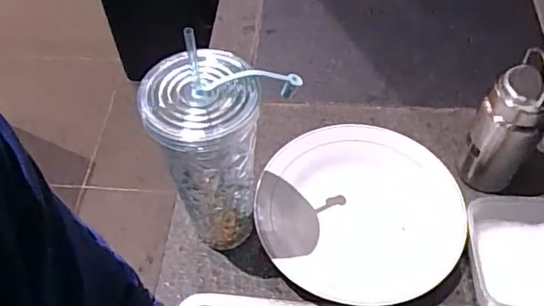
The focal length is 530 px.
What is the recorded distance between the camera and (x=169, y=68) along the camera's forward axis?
1.473 ft

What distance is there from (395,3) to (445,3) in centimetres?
7.6

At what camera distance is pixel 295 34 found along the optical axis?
0.809 m

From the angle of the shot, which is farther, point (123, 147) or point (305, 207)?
point (123, 147)

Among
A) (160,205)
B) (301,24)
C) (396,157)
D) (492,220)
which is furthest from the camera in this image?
(160,205)

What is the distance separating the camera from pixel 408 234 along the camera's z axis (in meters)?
0.599

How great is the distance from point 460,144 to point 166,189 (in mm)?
1108

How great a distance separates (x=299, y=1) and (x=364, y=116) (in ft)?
0.874

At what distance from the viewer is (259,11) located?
837mm

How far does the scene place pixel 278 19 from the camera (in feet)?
2.719

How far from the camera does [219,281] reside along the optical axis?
1.916 ft

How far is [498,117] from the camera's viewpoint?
1.861ft

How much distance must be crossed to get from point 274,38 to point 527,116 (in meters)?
0.388

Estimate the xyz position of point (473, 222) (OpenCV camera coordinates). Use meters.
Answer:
(0.211, 0.073, 0.564)

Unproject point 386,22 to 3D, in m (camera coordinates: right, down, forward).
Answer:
(0.177, -0.203, 0.838)

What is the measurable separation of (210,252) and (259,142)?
16.7 centimetres

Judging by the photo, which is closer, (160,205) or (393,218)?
(393,218)

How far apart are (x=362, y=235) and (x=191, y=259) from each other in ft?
0.634

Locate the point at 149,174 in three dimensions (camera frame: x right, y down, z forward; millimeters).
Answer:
(-384, 68, 1667)

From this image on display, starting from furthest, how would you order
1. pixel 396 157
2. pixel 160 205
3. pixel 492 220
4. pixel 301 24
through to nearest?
pixel 160 205 → pixel 301 24 → pixel 396 157 → pixel 492 220

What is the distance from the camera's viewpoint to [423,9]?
0.852 metres

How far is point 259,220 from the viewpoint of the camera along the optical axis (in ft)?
1.931

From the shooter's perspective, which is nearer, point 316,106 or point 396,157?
point 396,157
